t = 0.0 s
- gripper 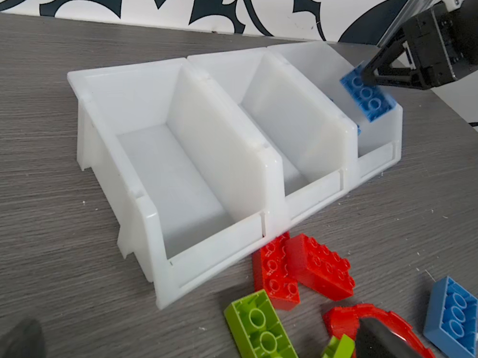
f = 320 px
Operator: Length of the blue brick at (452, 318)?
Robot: 66 mm
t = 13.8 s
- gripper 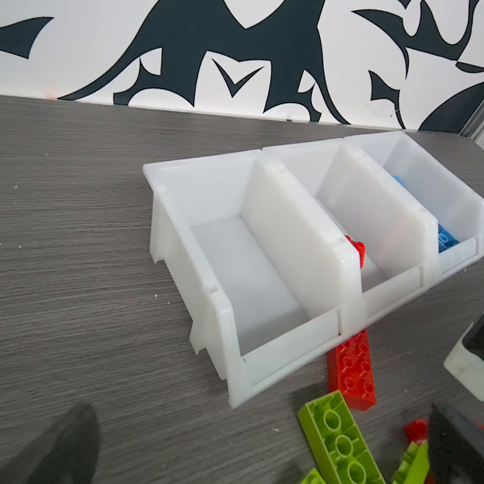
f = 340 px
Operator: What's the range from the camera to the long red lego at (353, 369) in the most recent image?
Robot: 284 mm
